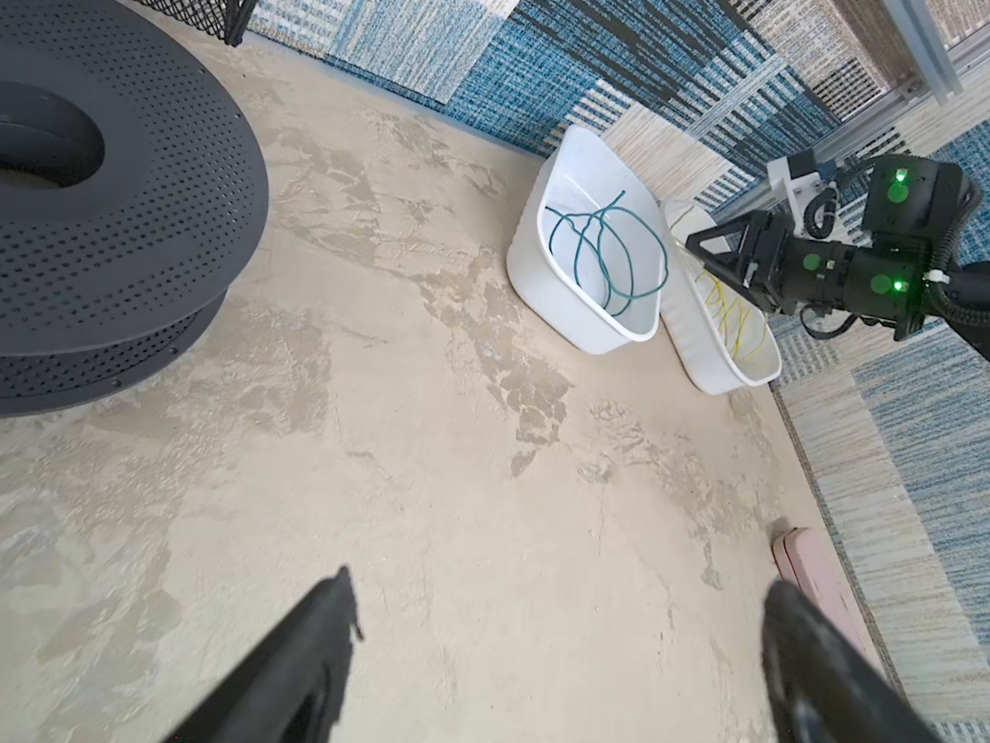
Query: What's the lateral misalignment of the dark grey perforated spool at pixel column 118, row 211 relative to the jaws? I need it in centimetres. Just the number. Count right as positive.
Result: -20.2
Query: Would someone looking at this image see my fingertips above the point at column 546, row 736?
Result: yes
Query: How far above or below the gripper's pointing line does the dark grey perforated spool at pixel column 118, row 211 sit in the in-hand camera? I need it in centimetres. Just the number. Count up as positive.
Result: +0.7
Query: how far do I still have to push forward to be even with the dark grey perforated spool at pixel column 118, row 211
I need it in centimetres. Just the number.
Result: 18.8
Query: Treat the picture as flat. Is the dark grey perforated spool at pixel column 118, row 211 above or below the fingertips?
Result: above
